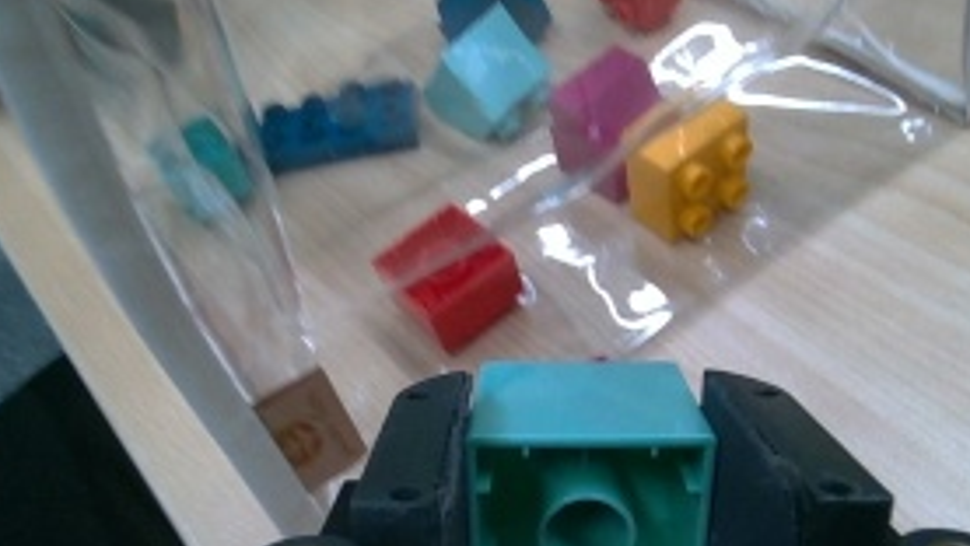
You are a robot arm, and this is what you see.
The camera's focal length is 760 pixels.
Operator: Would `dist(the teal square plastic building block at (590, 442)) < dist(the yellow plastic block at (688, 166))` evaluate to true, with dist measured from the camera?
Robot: yes
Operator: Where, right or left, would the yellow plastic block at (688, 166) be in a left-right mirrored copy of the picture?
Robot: left
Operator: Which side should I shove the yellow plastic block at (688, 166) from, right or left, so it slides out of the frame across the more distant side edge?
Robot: right
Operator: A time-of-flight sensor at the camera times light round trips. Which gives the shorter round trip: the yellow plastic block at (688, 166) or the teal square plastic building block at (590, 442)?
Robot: the teal square plastic building block
